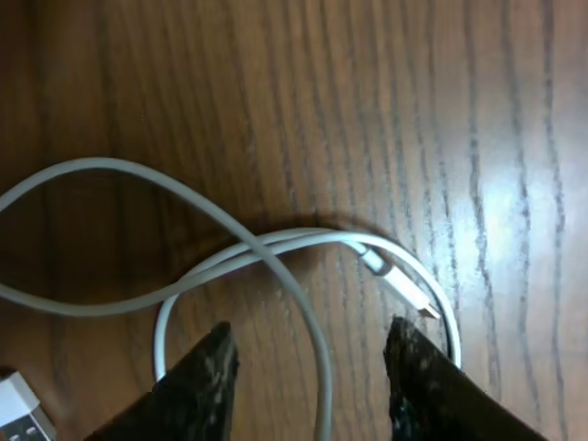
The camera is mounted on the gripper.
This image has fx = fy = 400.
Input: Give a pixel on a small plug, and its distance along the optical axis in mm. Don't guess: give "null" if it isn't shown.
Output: (408, 292), 128 mm
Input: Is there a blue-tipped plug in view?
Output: no
